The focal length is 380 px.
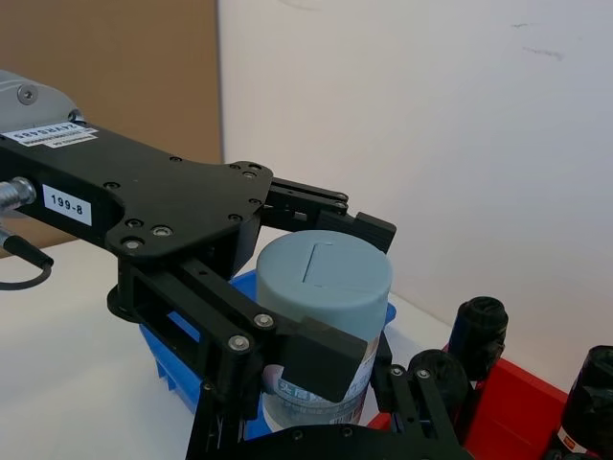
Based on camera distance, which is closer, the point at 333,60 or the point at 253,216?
the point at 253,216

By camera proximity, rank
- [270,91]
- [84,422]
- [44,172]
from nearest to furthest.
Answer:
[44,172] < [84,422] < [270,91]

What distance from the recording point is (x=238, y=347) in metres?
0.104

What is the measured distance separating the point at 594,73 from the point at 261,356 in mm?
404

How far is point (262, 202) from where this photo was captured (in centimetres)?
14.2

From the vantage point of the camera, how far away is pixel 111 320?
49.5cm

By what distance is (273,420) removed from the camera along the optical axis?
0.145 m

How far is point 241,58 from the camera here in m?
0.698

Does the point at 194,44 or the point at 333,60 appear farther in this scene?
the point at 194,44

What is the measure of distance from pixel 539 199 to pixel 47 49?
701 mm

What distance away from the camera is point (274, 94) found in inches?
25.97

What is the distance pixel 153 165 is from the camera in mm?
142

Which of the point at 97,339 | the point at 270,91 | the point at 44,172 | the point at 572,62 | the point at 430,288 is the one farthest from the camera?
the point at 270,91

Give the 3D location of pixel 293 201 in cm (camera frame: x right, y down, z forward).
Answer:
(-0.5, -1.3, 16.6)

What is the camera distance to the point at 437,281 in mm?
523

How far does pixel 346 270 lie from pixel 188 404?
33.3 centimetres

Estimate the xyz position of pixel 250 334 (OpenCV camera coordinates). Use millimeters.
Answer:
(-15, 29, 103)

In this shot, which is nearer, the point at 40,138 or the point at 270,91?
the point at 40,138

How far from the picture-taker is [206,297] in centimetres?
10.3

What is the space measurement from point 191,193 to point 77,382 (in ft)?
1.293

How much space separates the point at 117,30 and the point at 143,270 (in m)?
0.666

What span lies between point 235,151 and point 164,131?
0.147 m

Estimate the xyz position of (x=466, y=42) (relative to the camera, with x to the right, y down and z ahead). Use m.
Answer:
(0.178, -0.207, 0.411)
